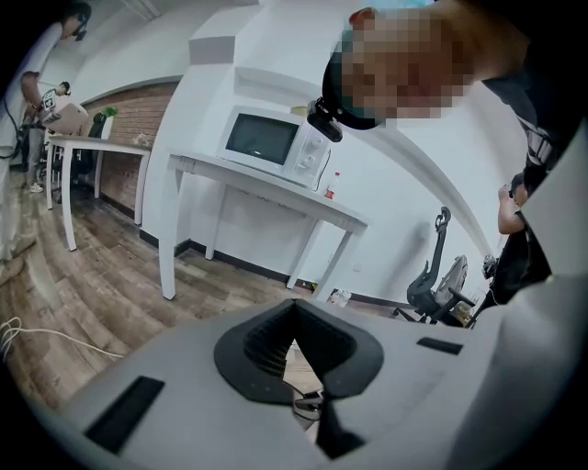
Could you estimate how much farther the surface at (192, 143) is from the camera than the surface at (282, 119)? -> Something like 254mm.
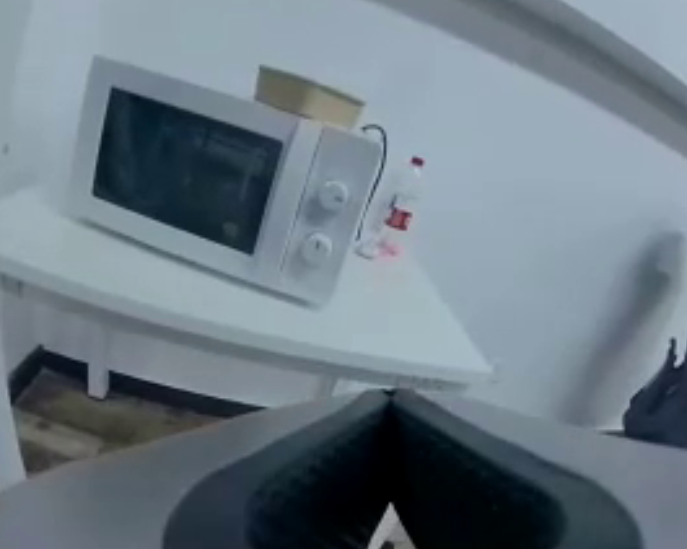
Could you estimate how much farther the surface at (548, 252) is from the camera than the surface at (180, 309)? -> Something like 681mm.
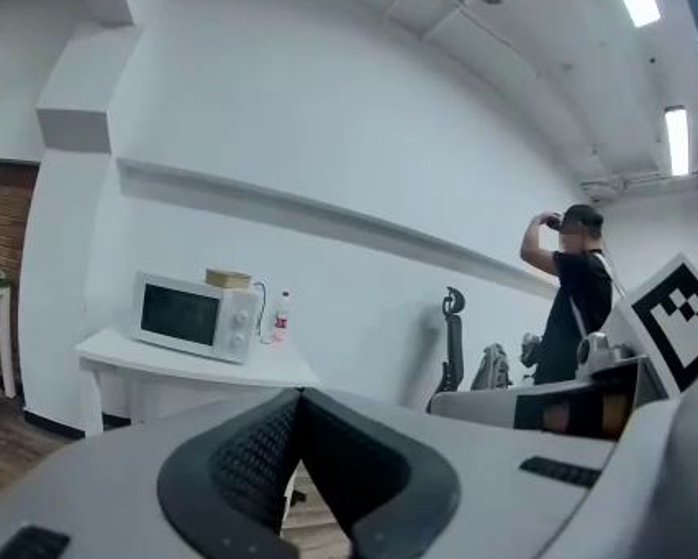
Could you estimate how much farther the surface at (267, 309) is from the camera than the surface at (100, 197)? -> Something like 561mm.
